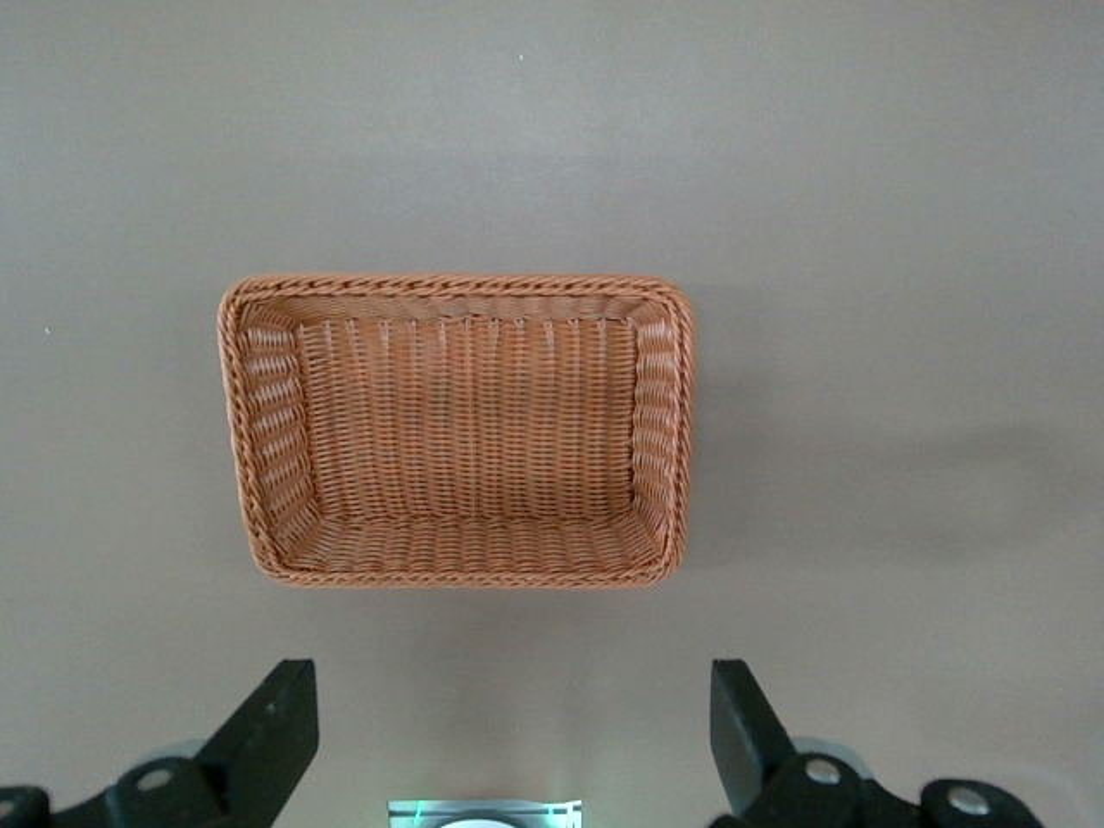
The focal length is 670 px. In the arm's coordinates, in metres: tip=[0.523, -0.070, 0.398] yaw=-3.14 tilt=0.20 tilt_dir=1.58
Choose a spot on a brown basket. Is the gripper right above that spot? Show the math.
Brown basket: at (442, 430)
Spot straight below the gripper: (542, 357)
Error right in the image ~ -0.085 m
Error up in the image ~ -0.060 m
Image right, in the arm's axes = (cos(yaw), sin(yaw)) = (cos(-3.14), sin(-3.14)) = (-1.000, -0.002)
Image up, in the arm's axes = (-sin(yaw), cos(yaw)) = (0.002, -1.000)
Move = error right * image right + error up * image up = -0.085 * (-1.000, -0.002) + (-0.060) * (0.002, -1.000) = (0.085, 0.060) m
Target = tip + move = (0.523, -0.070) + (0.085, 0.060) = (0.608, -0.010) m
Distance to move = sqrt(0.085**2 + 0.060**2) = 0.104 m
Lined up (within 0.02 m)? 0.104 >= 0.02, so no
